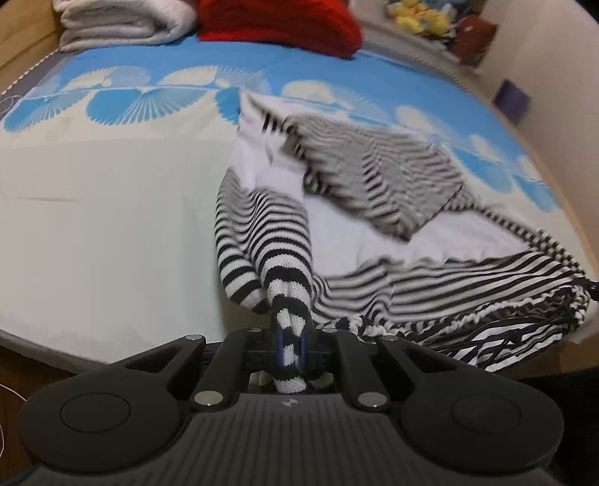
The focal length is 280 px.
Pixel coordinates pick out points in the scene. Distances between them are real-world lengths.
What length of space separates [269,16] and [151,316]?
0.92 meters

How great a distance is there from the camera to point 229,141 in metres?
0.44

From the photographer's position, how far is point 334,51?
804 millimetres

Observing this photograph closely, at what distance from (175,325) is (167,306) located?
0.079 feet

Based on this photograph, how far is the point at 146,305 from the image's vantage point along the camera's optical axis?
27.4cm

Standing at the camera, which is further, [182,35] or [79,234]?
[182,35]

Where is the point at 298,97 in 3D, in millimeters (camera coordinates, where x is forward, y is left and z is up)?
(578, -10, 356)

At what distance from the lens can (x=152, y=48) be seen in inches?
24.52

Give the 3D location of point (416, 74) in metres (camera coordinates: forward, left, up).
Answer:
(0.981, -0.550, 0.793)

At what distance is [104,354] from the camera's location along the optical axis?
233 millimetres

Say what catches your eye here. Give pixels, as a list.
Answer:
- striped garment (374, 209)

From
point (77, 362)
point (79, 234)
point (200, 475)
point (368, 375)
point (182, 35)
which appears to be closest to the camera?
point (200, 475)

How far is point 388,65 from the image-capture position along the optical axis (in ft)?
3.05

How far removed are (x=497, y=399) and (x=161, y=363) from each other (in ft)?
0.32

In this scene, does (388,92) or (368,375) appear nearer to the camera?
(368,375)

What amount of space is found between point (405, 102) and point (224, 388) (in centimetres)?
91.3

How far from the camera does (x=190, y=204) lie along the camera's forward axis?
0.35 metres

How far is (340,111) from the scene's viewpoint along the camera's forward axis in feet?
1.92
